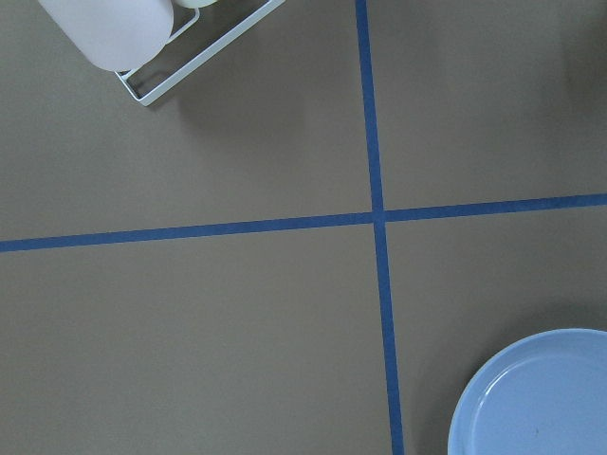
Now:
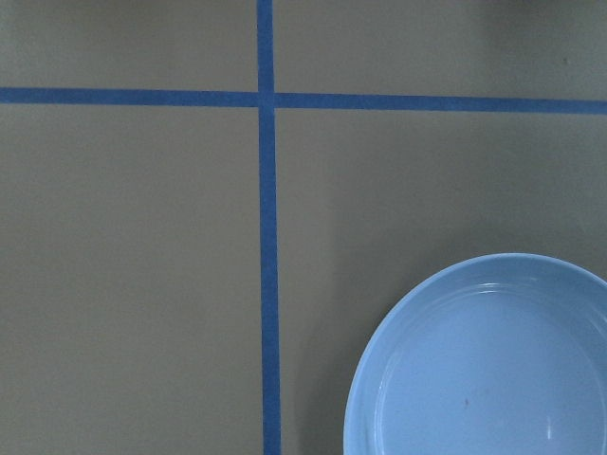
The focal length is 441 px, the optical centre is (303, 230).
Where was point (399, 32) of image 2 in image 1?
[477, 153]
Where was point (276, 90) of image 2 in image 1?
[385, 209]
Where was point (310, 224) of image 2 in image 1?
[416, 305]
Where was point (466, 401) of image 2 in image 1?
[538, 430]
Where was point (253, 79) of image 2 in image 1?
[368, 202]
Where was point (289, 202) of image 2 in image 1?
[400, 290]
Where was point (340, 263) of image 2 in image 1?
[439, 332]
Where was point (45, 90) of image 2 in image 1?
[233, 224]
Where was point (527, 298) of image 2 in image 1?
[586, 356]
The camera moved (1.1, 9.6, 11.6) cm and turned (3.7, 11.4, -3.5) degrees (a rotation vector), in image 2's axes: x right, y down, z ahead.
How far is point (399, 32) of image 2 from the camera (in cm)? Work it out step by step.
Same point in image 1: (477, 153)
Lens distortion: small
Without the rotation = (477, 153) rotated by (-3.7, -11.4, 3.5) degrees = (384, 193)
Parallax in y = 193 - 32 = 161 px
Pixels from centre = 193 - 230 = -37 px
Depth = (focal length * move down - pixels from centre * move ahead) / parallax = (441 * 9.6 - (-37) * 11.6) / 161 = (4233.6 - (-429.2)) / 161 = 4662.8 / 161 = 29.0 cm
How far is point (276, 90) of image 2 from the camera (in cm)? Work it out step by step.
Same point in image 1: (385, 209)
Lens distortion: small
Without the rotation = (385, 209) rotated by (-3.7, -11.4, 3.5) degrees = (297, 240)
Parallax in y = 240 - 90 = 150 px
Pixels from centre = 240 - 230 = 10 px
Depth = (focal length * move down - pixels from centre * move ahead) / parallax = (441 * 9.6 - 10 * 11.6) / 150 = (4233.6 - 116) / 150 = 4117.6 / 150 = 27.5 cm
